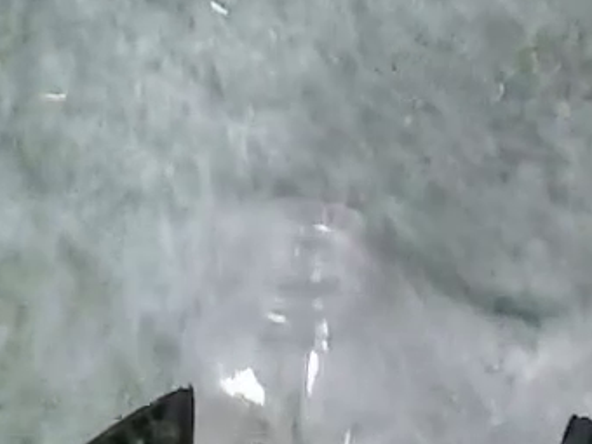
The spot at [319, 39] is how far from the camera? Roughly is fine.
138 mm.
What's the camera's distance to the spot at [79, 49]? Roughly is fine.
Maybe 139 mm.
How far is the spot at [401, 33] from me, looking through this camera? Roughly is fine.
138 mm, roughly.
